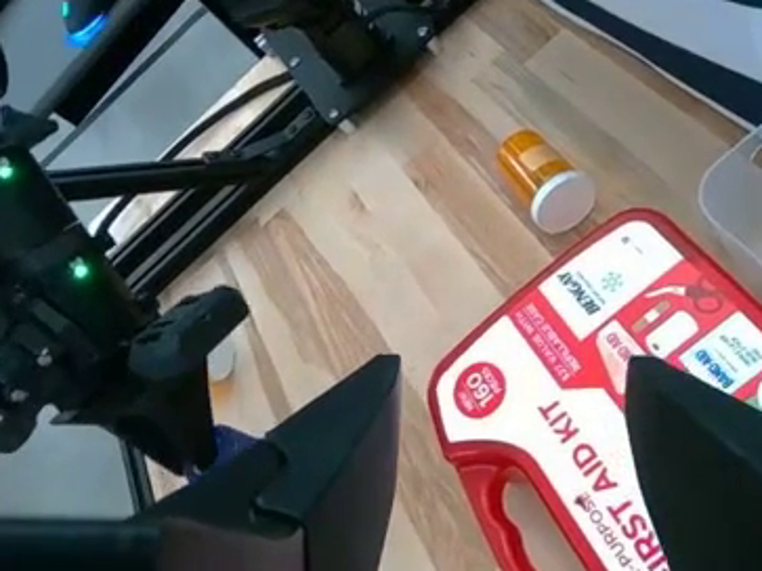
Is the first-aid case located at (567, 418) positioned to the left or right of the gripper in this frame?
Right
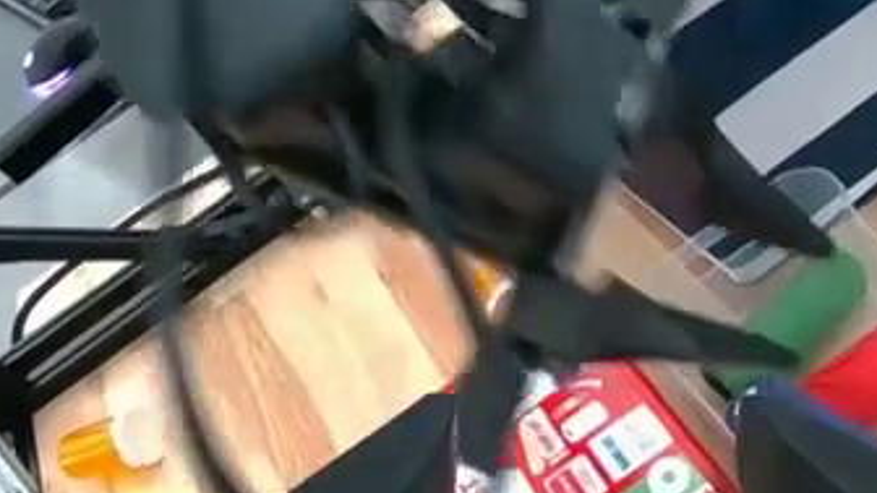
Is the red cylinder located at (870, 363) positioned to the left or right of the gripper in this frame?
Right
